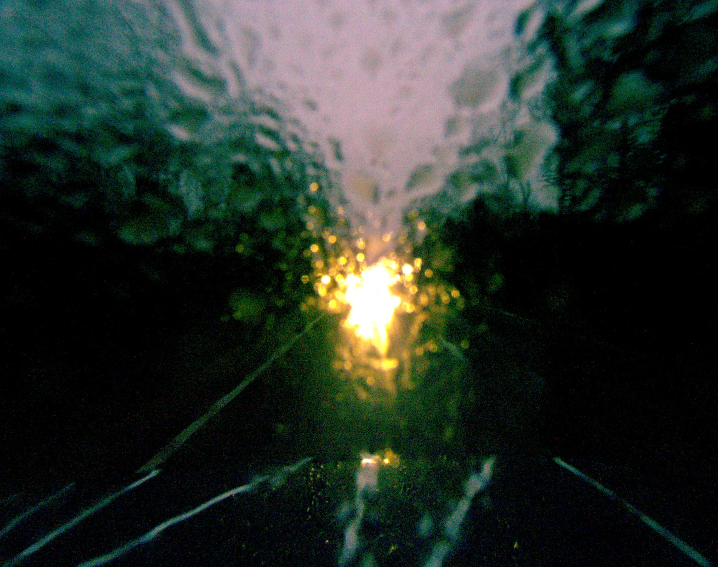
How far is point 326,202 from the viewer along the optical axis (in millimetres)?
49707

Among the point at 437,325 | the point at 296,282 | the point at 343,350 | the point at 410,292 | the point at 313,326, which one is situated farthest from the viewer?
the point at 296,282

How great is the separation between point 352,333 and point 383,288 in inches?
883

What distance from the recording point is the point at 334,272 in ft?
241

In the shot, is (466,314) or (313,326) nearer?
(313,326)

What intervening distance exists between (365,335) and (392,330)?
92 cm

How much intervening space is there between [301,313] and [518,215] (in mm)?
33100

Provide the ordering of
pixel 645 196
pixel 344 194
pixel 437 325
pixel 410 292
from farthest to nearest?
pixel 344 194 > pixel 410 292 > pixel 645 196 > pixel 437 325

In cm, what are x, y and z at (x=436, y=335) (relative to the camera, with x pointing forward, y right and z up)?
(886, 190, -129)

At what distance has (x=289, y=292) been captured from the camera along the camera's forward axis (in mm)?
31684

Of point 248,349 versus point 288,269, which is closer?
point 248,349

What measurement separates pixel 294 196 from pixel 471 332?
34.1 metres

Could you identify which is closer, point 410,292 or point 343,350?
point 343,350

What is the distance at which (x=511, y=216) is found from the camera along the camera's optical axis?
40.4 meters

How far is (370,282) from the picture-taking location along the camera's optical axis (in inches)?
1185

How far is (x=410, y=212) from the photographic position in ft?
253

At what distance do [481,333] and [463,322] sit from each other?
215 cm

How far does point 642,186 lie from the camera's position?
54.5 ft

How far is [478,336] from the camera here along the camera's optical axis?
885 centimetres

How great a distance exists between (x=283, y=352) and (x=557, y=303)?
19.1 m

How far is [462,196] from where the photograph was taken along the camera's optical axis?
5113 centimetres

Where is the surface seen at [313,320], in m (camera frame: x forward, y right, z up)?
(12.80, -1.59, -1.30)

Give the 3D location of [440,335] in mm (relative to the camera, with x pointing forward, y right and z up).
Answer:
(8928, 2032, -1300)
